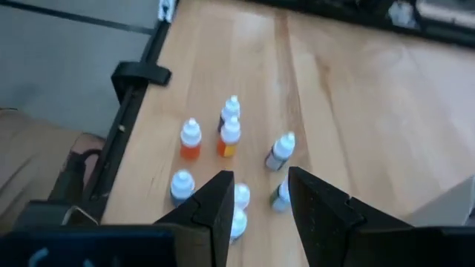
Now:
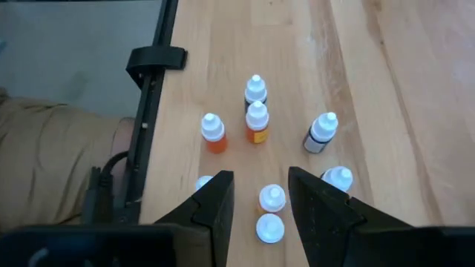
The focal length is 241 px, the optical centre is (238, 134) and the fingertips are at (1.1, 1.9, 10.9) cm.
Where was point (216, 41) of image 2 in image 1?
[198, 70]
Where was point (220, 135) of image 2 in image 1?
[197, 142]
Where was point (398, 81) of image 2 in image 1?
[339, 125]
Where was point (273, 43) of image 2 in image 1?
[247, 80]
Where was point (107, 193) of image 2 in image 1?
[80, 178]
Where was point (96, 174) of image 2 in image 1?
[74, 158]
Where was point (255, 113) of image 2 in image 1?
[230, 127]
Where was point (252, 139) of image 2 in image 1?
[223, 151]
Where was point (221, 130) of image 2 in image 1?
[198, 138]
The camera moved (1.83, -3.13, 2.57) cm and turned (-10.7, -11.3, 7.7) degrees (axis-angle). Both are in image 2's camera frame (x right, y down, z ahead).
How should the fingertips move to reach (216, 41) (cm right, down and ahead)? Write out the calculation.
Same point in image 1: (198, 70)
Lens distortion: small
Corrected for the turn = (198, 70) rotated by (10.7, 11.3, -7.7) degrees = (233, 23)
Shift in y = 23 - 41 = -18 px
Pixels from centre = 23 - 134 = -111 px
Depth = (focal length * move down - pixels from centre * move ahead) / shift = (241 * (-3.13) - (-111) * 2.57) / (-18) = (-754.33 - (-285.27)) / (-18) = -469.06 / (-18) = 26.1 cm
Right of the camera = (x - centre x) * depth / focal length = (216 - 238) * 26.1 / 241 = -2.4 cm
Down from the camera = (y - centre y) * depth / focal length = (41 - 134) * 26.1 / 241 = -10.1 cm
Offset = (right, down, depth) - fingertips = (-2.4, -10.1, 26.1) - (1.1, 1.9, 10.9) = (-3.5, -12.0, 15.2) cm
Is that point where the fingertips would close? no
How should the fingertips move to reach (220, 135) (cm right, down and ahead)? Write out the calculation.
Same point in image 1: (197, 142)
Lens distortion: small
Corrected for the turn = (197, 142) rotated by (10.7, 11.3, -7.7) degrees = (243, 99)
Shift in y = 99 - 135 = -36 px
Pixels from centre = 99 - 134 = -35 px
Depth = (focal length * move down - pixels from centre * move ahead) / shift = (241 * (-3.13) - (-35) * 2.57) / (-36) = (-754.33 - (-89.95)) / (-36) = -664.38 / (-36) = 18.5 cm
Right of the camera = (x - centre x) * depth / focal length = (220 - 238) * 18.5 / 241 = -1.4 cm
Down from the camera = (y - centre y) * depth / focal length = (135 - 134) * 18.5 / 241 = 0.1 cm
Offset = (right, down, depth) - fingertips = (-1.4, 0.1, 18.5) - (1.1, 1.9, 10.9) = (-2.5, -1.8, 7.6) cm
Is that point where the fingertips would close? no
